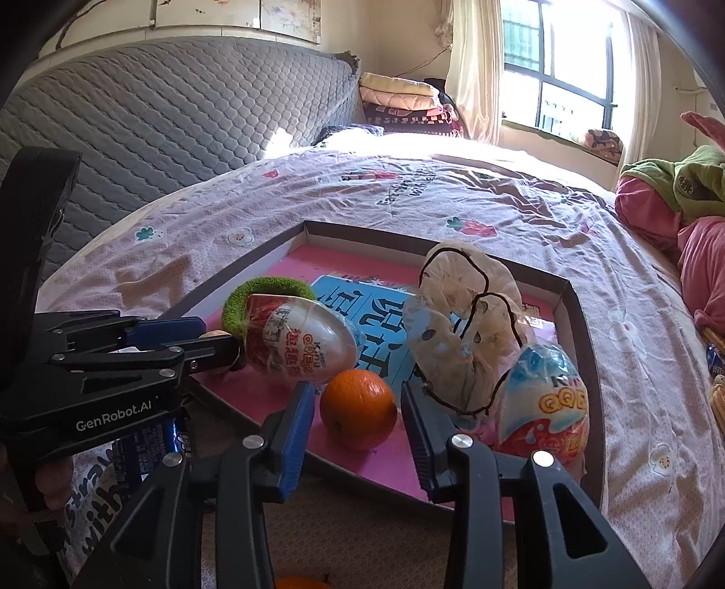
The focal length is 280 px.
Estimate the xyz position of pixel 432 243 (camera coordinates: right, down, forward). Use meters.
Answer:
(0.073, -0.073, 0.266)

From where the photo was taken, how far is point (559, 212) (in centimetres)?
43.7

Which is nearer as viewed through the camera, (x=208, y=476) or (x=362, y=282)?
(x=208, y=476)

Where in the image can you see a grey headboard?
(158, 113)

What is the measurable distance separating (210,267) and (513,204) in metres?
0.527

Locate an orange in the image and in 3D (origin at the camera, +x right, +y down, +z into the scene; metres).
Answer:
(357, 407), at (-0.001, 0.038, 0.112)

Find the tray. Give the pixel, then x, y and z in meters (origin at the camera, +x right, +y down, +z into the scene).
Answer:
(575, 326), at (0.177, 0.008, 0.178)

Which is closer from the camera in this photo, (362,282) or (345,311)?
(345,311)

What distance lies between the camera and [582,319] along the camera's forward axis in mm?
170

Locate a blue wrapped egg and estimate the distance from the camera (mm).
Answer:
[543,407], 93 mm

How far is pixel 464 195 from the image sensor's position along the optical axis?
0.462 metres

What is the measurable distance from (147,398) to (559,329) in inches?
11.07

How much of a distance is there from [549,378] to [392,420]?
0.243 ft

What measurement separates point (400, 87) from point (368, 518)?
198.1 centimetres

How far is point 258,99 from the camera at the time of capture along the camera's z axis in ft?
2.452

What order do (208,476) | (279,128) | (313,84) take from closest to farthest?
(208,476)
(279,128)
(313,84)

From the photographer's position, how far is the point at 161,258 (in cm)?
29.9

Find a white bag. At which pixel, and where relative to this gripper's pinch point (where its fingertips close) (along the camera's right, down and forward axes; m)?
[457,326], offset (0.057, -0.031, 0.029)

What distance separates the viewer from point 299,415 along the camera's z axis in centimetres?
9.2

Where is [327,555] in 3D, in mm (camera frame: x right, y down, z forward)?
(-15, 112, 95)

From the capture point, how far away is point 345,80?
1179mm

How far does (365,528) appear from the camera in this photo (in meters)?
0.106
